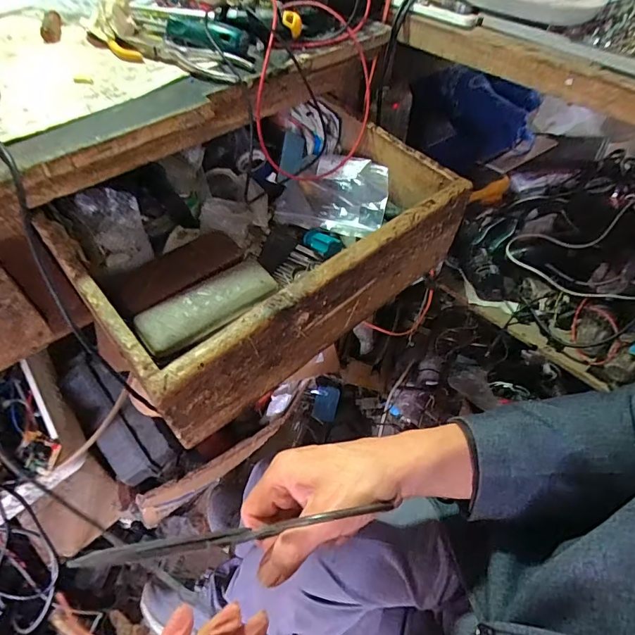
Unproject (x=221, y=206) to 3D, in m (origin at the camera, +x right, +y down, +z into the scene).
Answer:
(-0.118, -0.136, 0.537)

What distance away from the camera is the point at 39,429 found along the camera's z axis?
0.722 metres

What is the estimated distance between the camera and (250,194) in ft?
1.877

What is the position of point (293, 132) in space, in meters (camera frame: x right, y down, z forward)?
(-0.034, -0.258, 0.613)

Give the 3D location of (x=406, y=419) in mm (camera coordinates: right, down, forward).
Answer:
(217, 248, 1068)

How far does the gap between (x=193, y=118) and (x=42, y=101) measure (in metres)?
0.137

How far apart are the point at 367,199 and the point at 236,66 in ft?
0.651

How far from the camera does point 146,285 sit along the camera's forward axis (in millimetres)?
478

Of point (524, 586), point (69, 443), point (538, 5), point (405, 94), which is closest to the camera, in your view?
point (524, 586)

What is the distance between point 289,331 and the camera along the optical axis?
410 mm

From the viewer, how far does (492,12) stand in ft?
1.637

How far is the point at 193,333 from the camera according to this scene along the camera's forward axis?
43.6 centimetres

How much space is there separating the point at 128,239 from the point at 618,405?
485 millimetres

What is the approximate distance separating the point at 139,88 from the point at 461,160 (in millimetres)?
684

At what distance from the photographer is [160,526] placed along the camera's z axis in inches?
36.63

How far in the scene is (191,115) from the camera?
0.408m

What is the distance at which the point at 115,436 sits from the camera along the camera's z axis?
29.09 inches

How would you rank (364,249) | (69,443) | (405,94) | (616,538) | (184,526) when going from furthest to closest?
(184,526) → (69,443) → (405,94) → (364,249) → (616,538)

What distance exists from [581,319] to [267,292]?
21.05 inches

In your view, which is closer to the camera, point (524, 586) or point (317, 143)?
point (524, 586)

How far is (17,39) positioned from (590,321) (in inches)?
33.36

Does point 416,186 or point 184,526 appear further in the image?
point 184,526

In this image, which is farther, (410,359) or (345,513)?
(410,359)
